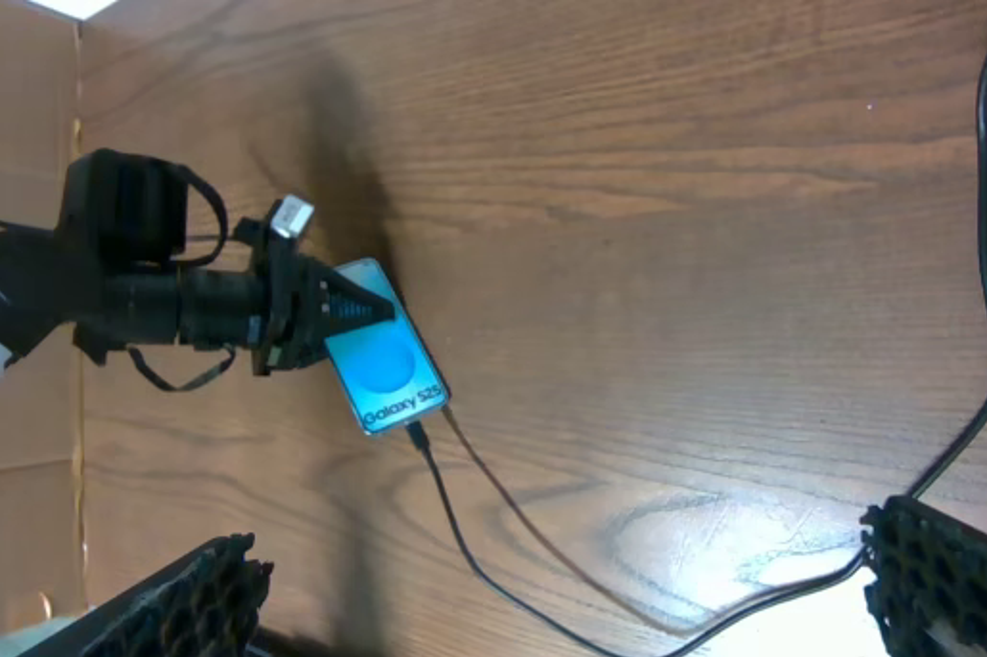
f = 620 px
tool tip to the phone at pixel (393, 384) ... 406 mm.
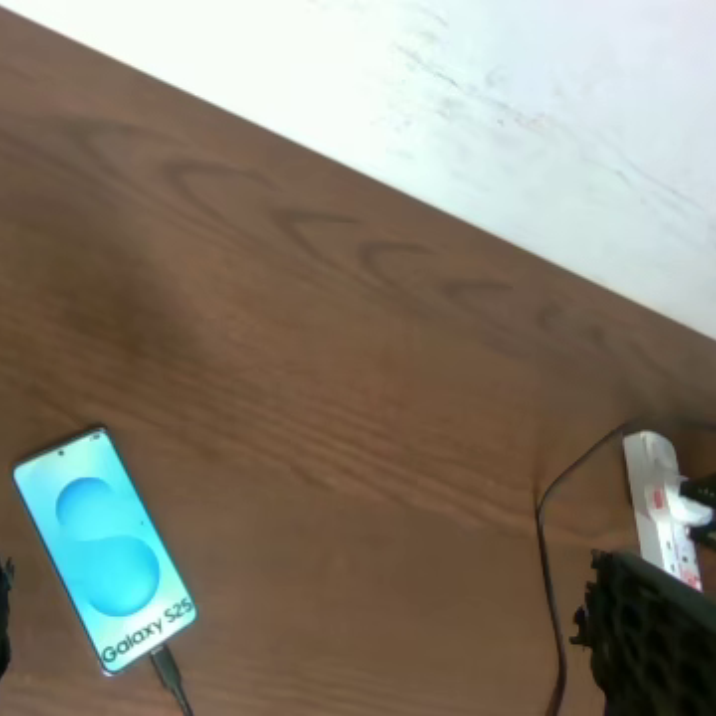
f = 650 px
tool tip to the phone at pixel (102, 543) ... 361 mm.
